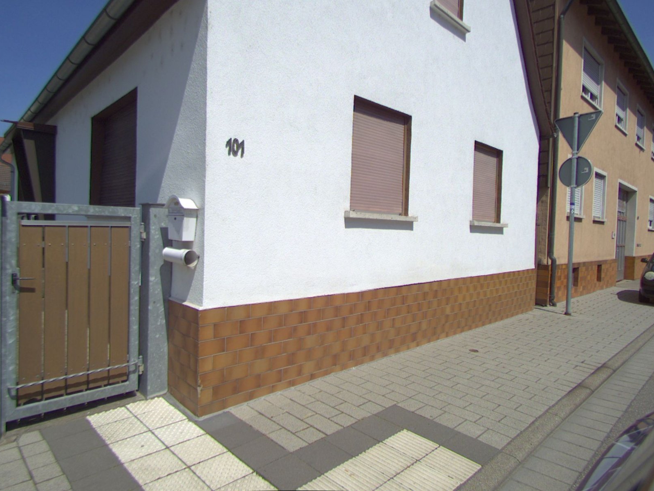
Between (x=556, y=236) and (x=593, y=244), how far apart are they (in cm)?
348

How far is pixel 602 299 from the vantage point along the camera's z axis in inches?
403

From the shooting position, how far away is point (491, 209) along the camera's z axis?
7.03 m

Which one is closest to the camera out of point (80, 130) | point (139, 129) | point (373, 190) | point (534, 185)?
point (139, 129)

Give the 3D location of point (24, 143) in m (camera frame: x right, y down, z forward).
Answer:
(-5.17, -1.68, 6.59)

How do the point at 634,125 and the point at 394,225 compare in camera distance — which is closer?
the point at 394,225

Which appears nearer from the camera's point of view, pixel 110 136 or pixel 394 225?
pixel 394 225

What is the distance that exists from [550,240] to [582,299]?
6.22 feet

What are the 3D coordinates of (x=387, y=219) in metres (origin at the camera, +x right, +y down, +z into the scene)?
(0.71, -0.30, 4.85)

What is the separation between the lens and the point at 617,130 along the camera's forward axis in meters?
13.1

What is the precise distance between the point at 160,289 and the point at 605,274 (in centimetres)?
1323

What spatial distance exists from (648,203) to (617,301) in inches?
403

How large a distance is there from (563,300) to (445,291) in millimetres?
5384

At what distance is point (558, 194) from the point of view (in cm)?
921

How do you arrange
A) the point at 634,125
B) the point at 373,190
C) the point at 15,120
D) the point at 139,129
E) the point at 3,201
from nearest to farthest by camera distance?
the point at 3,201 → the point at 139,129 → the point at 373,190 → the point at 15,120 → the point at 634,125

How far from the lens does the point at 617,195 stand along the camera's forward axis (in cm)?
1338

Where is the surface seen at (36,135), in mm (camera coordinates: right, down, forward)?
(-4978, -1815, 6623)

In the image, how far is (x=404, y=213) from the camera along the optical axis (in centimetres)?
517

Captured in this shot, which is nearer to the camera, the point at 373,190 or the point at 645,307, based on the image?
the point at 373,190

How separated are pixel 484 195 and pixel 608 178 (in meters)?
8.28

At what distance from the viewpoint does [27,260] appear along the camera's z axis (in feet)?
9.16

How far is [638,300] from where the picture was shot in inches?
412

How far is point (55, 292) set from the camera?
9.62 ft
